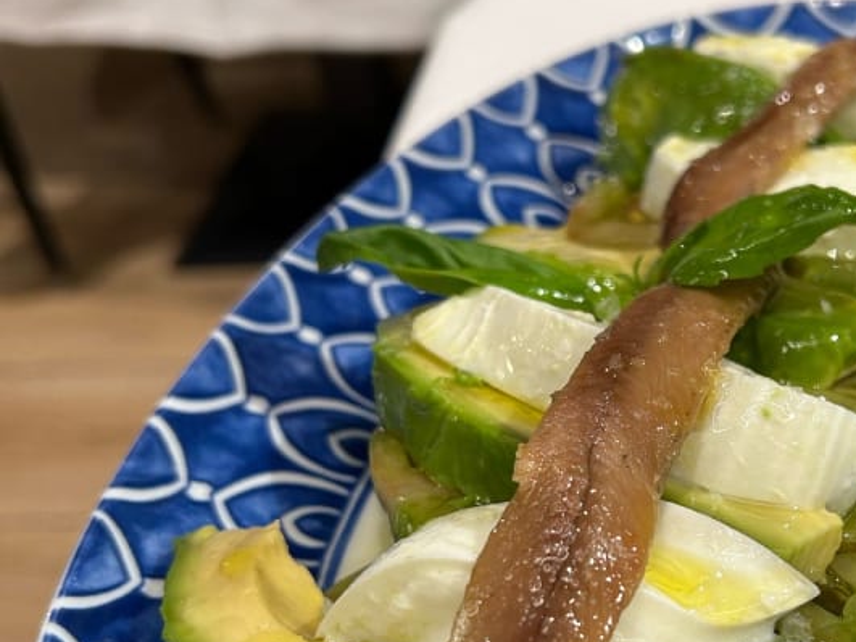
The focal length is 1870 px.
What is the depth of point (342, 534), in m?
0.354
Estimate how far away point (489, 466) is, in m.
0.315
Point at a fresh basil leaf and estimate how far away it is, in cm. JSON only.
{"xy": [473, 268], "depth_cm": 33.9}
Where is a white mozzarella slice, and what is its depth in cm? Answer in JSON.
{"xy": [653, 633], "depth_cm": 27.8}
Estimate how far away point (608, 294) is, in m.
0.343
